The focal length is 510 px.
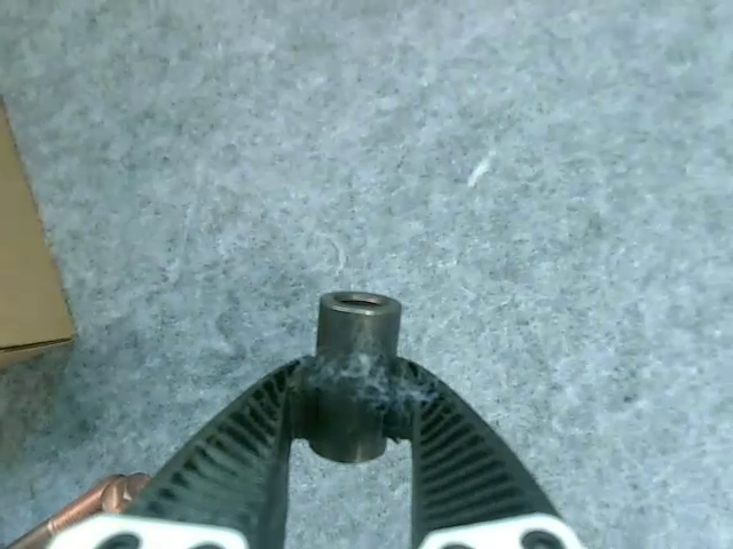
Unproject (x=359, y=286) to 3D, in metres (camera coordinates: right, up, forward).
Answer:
(-0.007, -0.004, 0.176)

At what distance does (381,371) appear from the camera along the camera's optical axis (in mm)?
110

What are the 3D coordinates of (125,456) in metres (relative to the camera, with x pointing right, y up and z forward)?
(-0.094, -0.067, 0.190)

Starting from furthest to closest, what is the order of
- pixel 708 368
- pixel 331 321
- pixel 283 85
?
pixel 283 85 > pixel 708 368 > pixel 331 321

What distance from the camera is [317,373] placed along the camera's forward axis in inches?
4.38

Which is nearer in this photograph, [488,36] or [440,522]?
[440,522]

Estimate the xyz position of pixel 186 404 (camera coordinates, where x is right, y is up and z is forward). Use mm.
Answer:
(-70, -47, 186)

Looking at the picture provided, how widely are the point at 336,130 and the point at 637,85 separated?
3.82 inches

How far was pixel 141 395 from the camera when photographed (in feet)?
0.62

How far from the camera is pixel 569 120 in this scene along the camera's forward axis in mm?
165

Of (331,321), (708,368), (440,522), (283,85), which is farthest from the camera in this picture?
(283,85)

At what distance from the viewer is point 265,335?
0.596 ft

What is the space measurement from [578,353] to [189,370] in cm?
13.4

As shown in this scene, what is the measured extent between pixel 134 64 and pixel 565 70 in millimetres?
153

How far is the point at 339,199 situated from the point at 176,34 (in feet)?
0.28

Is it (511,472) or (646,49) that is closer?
(511,472)

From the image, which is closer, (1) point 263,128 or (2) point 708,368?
(2) point 708,368

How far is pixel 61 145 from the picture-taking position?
0.20m

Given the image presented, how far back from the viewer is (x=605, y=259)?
16.2 cm

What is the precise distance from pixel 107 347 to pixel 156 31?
0.12 metres

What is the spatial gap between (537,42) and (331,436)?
137 millimetres

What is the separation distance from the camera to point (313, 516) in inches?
7.00

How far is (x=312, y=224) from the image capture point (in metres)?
0.18
